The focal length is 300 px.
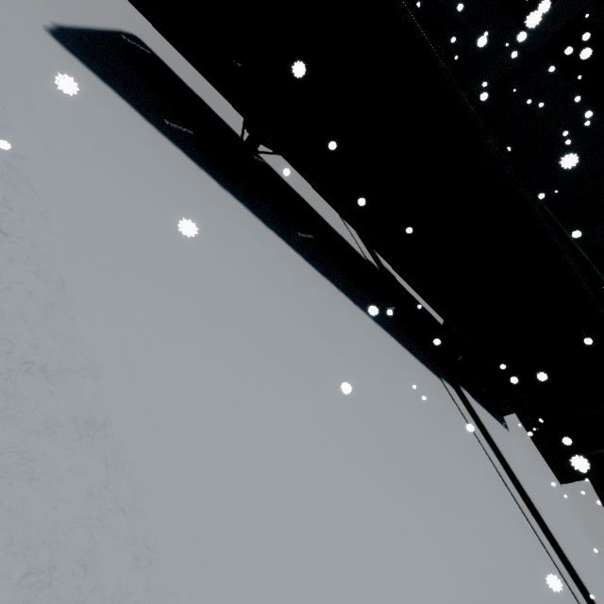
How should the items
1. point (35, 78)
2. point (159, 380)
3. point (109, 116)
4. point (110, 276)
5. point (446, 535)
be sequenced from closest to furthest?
point (159, 380) → point (110, 276) → point (35, 78) → point (109, 116) → point (446, 535)

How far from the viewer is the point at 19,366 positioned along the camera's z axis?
2506 millimetres

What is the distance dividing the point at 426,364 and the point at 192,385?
738 cm

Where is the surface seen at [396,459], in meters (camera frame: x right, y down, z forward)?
(1.76, 2.91, 5.60)

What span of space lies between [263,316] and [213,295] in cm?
93

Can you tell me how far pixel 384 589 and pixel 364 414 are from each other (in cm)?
235

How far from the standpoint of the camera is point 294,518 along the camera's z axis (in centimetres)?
361

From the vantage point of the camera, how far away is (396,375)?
24.0 feet

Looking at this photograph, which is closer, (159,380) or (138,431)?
(138,431)

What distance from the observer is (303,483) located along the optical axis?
3.93 m

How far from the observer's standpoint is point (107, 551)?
232cm

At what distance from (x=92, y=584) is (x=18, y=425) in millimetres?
1291

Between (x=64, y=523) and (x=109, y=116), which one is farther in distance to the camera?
(x=109, y=116)

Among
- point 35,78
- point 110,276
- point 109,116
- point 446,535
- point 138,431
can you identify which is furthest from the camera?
point 446,535

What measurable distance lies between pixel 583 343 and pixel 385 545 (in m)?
7.11

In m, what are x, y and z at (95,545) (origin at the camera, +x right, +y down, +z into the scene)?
(-1.57, 1.85, 2.29)

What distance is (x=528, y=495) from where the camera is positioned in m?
8.47

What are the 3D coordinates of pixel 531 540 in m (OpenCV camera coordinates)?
(5.92, 6.14, 7.78)

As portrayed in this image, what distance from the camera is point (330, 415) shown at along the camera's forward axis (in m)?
4.97

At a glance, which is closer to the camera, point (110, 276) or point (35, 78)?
point (110, 276)

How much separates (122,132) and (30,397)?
4.48 meters

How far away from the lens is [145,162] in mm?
5020

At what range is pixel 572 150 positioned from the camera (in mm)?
11898
